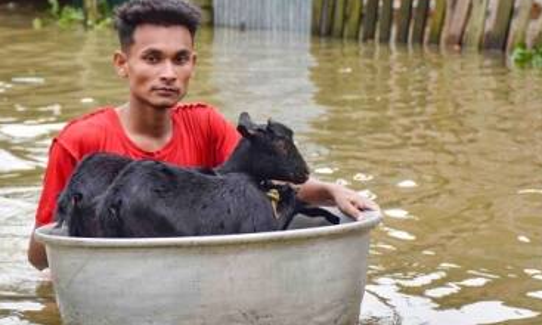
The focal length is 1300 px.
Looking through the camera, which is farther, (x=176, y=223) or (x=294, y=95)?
(x=294, y=95)

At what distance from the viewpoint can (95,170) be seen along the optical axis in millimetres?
3730

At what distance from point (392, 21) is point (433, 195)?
717 centimetres

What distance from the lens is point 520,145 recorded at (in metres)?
7.09

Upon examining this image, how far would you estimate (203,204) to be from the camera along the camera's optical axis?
3660 mm

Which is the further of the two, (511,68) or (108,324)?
(511,68)

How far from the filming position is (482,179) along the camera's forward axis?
624cm

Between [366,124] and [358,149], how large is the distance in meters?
0.86

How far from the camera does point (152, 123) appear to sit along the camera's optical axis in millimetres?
4063

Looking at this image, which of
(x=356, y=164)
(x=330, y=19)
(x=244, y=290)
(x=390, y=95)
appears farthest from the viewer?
(x=330, y=19)

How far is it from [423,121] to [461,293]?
366 cm

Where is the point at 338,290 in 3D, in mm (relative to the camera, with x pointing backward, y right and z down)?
(-3705, 192, 362)

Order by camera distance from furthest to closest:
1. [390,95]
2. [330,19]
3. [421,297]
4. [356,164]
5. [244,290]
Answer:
[330,19] > [390,95] > [356,164] > [421,297] > [244,290]

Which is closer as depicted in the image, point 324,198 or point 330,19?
point 324,198

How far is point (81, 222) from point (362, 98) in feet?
18.1

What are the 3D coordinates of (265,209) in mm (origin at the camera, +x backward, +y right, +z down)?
(-3713, -17, 133)

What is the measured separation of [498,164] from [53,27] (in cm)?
1018

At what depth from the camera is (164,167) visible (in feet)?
12.0

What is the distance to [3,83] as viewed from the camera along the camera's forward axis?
10.1 meters

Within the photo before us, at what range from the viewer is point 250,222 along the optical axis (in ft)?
12.0

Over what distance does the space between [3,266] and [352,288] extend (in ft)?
5.34

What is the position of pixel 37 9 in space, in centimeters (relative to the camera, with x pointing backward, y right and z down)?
(-1980, -358, -235)

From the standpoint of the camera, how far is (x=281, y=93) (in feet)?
30.5
